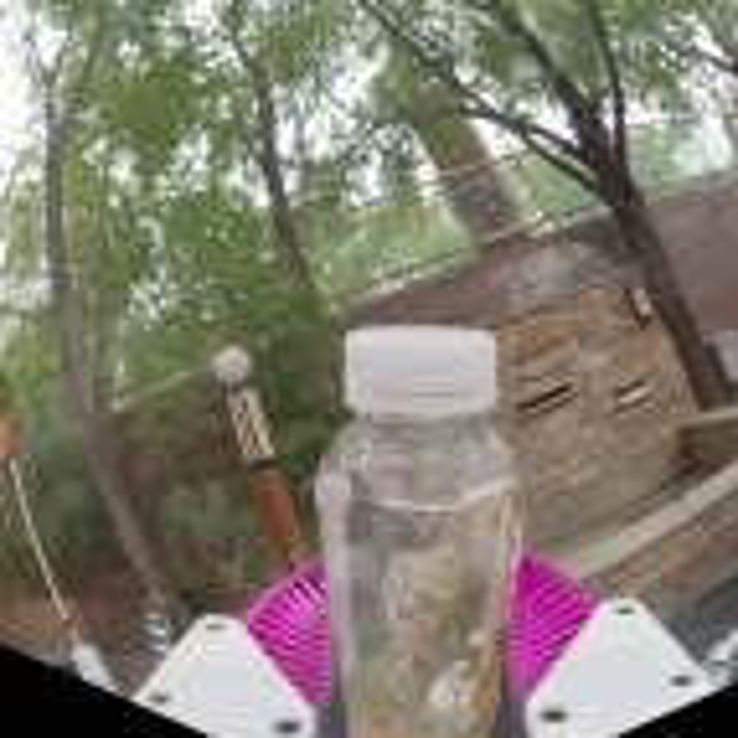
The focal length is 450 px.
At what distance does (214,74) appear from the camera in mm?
2694

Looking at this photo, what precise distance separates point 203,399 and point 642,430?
2.996m

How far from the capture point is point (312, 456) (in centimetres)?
276.2

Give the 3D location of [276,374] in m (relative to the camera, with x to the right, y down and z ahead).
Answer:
(-0.589, 0.032, 2.811)

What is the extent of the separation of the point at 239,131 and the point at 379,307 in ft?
5.288

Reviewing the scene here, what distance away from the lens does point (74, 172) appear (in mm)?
2754

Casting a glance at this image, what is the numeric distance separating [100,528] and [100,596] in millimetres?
600

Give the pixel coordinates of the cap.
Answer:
(420,369)

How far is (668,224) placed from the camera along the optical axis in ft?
8.557

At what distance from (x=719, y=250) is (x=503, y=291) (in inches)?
70.71

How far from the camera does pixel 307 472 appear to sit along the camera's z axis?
2753 mm

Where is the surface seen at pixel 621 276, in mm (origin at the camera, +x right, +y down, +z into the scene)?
(1819, -684, 2859)

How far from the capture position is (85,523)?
2729mm

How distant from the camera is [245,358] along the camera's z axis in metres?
2.688

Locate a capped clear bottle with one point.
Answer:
(420, 544)

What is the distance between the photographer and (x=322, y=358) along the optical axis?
2852mm
